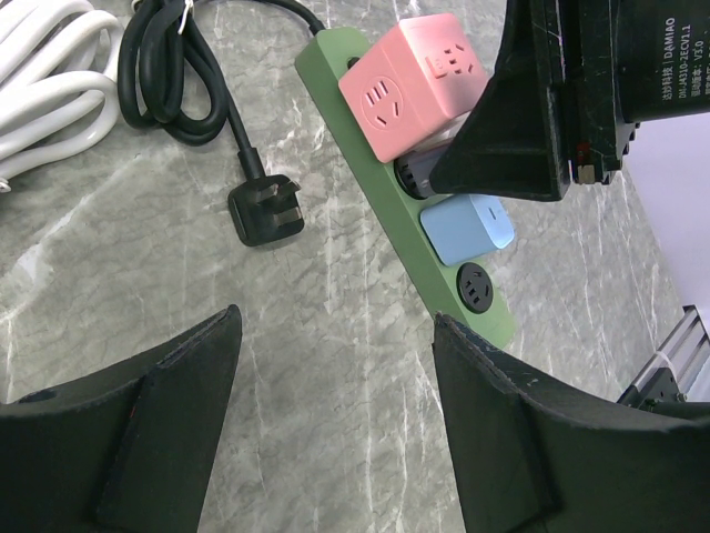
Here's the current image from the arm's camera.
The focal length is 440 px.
* **Euclidean distance the blue charger at [467, 227] to the pink cube at [419, 78]:** 9.0 centimeters
* **the blue charger aperture needed:** 5.0 centimeters
* **width across the pink cube:** 8.1 centimeters
